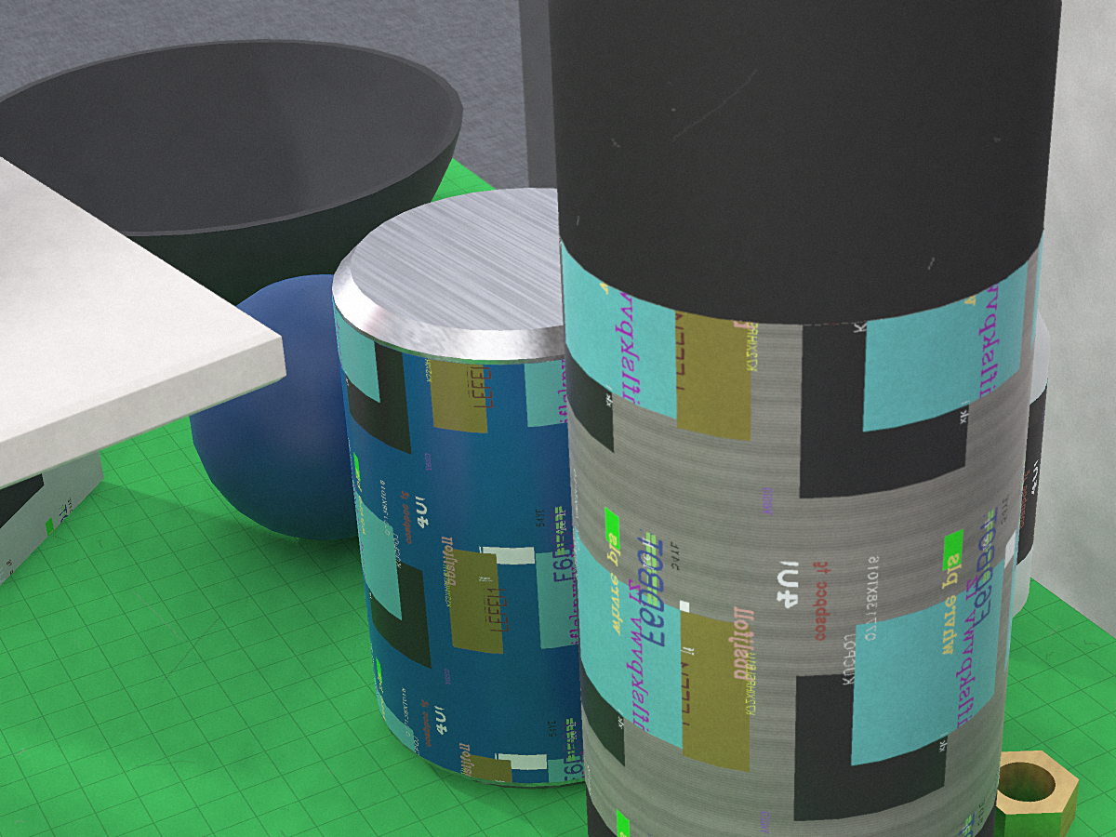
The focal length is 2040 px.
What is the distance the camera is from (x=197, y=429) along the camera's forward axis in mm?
499

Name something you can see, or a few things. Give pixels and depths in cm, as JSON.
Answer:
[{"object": "nut", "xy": [1039, 795], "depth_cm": 42.2}]

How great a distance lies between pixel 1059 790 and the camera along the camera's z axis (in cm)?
41.2

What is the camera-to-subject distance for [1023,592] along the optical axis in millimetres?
482

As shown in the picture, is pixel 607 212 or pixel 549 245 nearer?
pixel 607 212

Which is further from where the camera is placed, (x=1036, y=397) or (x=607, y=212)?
(x=1036, y=397)

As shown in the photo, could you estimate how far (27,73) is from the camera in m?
3.15

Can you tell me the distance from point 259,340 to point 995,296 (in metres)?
0.11

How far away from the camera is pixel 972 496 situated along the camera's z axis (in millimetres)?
316

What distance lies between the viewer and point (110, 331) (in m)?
0.28

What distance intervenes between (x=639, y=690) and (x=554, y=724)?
86mm

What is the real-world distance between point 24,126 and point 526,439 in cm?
34.0

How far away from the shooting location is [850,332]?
292 millimetres

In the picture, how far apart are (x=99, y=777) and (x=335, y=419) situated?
0.10m

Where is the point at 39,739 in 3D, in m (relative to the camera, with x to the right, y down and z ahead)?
(-0.116, 0.072, 0.457)

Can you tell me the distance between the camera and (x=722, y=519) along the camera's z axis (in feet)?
1.02

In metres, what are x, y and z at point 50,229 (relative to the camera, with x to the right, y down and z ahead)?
(-0.076, -0.028, 0.306)

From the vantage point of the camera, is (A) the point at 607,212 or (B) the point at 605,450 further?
(B) the point at 605,450
